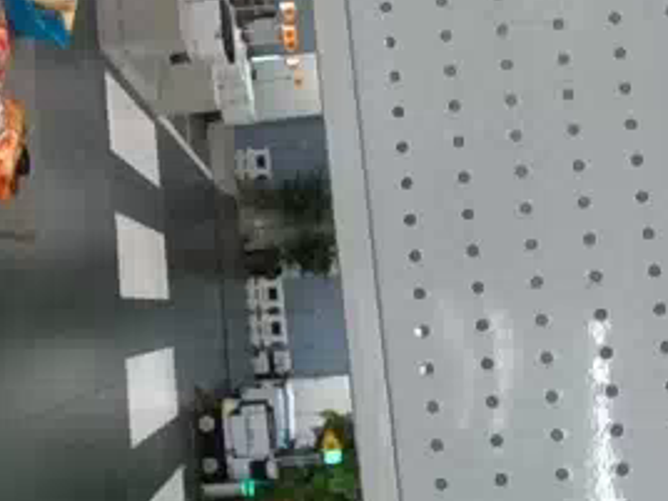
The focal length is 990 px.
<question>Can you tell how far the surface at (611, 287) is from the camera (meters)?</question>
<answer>roughly 0.44 meters</answer>
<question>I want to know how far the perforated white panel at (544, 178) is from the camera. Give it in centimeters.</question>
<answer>roughly 44 centimeters</answer>
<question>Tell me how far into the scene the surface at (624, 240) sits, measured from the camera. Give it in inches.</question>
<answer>roughly 17 inches</answer>
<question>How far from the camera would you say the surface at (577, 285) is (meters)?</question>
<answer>roughly 0.44 meters</answer>
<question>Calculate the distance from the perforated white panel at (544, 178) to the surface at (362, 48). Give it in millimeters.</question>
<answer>roughly 97 millimeters</answer>
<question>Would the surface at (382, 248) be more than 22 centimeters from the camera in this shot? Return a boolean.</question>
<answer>true</answer>
